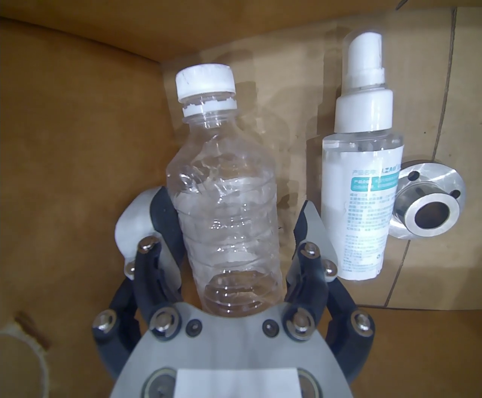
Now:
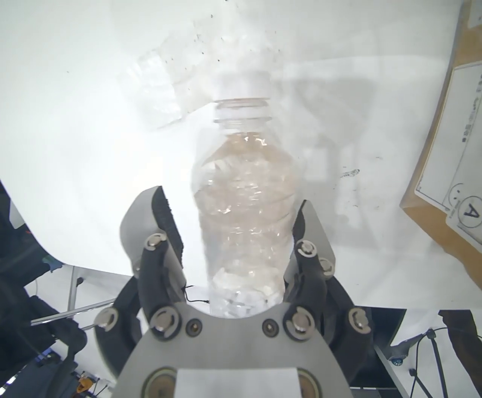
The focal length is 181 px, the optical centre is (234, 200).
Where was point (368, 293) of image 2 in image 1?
hidden
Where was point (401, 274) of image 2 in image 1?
hidden
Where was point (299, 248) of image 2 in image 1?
on the gripper
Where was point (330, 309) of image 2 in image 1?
on the gripper
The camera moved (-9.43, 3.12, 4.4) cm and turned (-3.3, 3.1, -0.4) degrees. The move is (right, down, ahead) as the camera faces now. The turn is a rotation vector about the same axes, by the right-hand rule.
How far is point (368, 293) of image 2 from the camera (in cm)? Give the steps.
Match in image 1: hidden, so can't triangulate
Depth ~ 17.4 cm
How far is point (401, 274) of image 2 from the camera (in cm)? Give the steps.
Match in image 1: hidden, so can't triangulate
Depth ~ 15.5 cm
